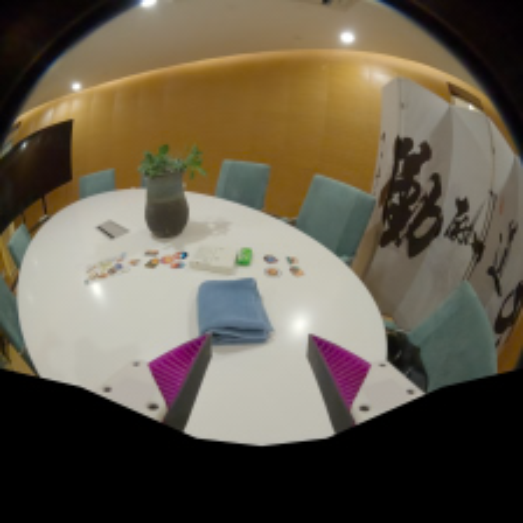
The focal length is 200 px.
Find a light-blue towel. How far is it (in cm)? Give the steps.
Pixel: (234, 314)
Opposite edges: (198, 314), (261, 310)
Size in the image = sqrt((261 - 198)^2 + (314 - 310)^2) = 63 px
Actual size ≈ 15.2 cm
Depth = focal length * actual size / size in the image = 200 * 15.2 / 63 = 48.3 cm
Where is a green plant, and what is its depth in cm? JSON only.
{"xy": [159, 164], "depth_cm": 65.6}
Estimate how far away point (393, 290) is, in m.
1.33
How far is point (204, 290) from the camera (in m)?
0.52
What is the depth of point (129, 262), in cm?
65.5
